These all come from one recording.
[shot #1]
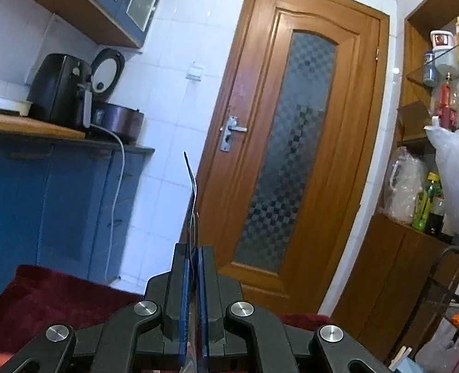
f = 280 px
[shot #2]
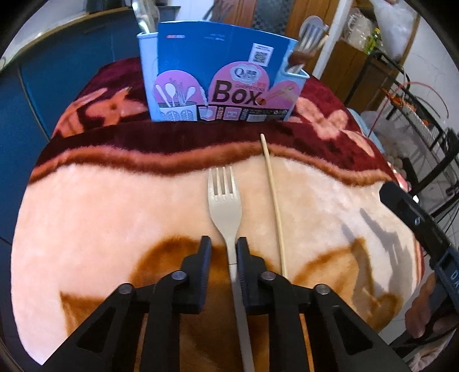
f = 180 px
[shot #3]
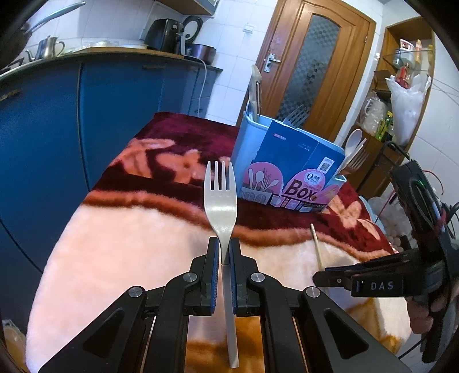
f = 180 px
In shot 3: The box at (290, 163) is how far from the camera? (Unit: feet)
0.7 ft
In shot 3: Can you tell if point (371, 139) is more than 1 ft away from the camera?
Yes
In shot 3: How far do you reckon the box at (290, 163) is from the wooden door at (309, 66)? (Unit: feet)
4.6 ft
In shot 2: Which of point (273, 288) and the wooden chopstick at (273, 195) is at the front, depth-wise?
Point (273, 288)
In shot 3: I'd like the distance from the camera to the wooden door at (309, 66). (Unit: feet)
3.3 ft
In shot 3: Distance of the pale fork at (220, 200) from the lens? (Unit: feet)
0.4 ft
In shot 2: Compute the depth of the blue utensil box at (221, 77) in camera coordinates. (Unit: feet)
0.5 ft
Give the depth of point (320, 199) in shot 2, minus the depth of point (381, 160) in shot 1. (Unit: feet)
-3.9 ft
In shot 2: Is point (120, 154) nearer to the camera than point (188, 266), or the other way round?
Point (188, 266)
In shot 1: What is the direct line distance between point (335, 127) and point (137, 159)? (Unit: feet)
3.3 ft
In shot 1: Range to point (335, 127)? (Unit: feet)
4.5 ft
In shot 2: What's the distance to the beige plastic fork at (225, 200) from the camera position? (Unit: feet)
0.4 ft
